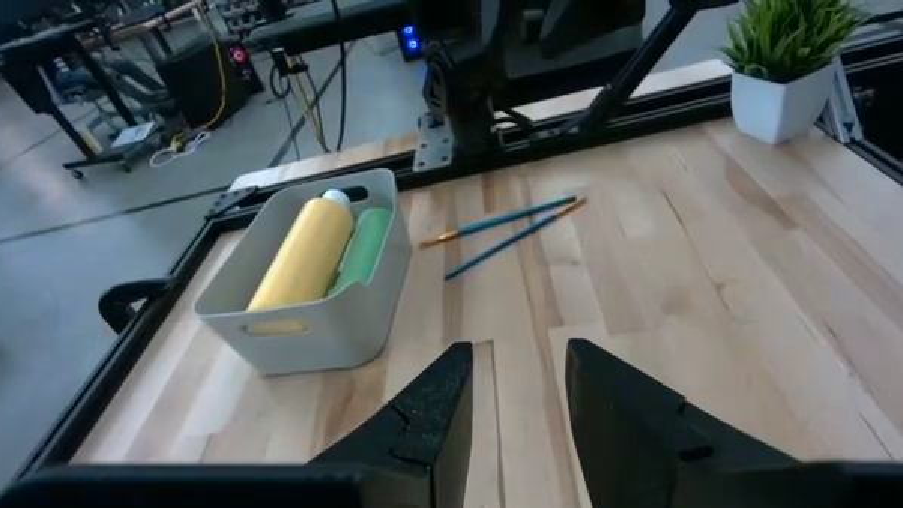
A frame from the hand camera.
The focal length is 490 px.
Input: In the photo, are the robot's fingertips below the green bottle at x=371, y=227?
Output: yes
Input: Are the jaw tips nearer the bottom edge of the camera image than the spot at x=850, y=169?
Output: yes
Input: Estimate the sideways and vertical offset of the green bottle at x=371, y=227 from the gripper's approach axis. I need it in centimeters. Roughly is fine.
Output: left: 11 centimetres / down: 6 centimetres
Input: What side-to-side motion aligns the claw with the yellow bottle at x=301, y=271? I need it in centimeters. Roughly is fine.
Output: left: 15 centimetres
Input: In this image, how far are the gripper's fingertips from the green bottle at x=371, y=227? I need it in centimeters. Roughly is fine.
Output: 38 centimetres
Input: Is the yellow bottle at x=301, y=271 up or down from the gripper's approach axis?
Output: down
